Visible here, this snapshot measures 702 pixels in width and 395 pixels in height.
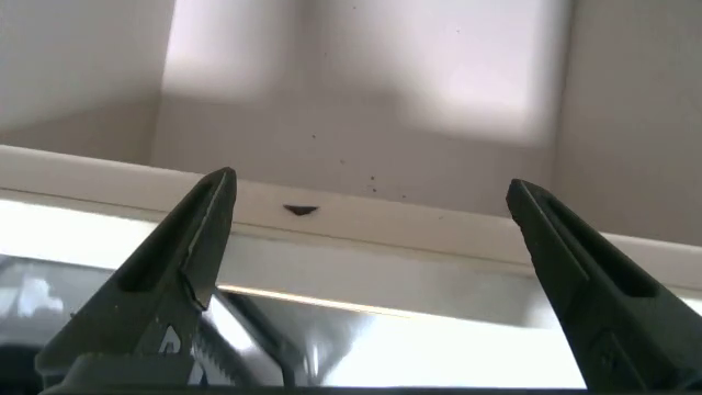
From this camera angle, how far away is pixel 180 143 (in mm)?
271

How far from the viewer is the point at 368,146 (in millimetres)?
300

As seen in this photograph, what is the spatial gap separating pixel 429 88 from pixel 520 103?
0.077 m

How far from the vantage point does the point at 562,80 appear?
0.299 metres

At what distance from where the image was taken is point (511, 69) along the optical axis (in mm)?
300

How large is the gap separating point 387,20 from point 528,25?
0.118m

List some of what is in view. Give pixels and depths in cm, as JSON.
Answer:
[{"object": "drawer", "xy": [363, 111], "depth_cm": 30.0}]

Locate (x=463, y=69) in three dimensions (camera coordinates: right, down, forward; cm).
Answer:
(9.5, -10.7, 30.0)

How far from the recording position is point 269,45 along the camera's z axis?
29.9 cm

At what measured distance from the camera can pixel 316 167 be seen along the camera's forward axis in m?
0.296

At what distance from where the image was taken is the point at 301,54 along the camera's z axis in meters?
0.299

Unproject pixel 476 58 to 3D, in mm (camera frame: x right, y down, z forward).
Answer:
(106, -116, 300)

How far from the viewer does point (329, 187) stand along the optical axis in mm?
295

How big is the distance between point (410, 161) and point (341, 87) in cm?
8.5

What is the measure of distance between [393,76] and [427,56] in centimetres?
3.3
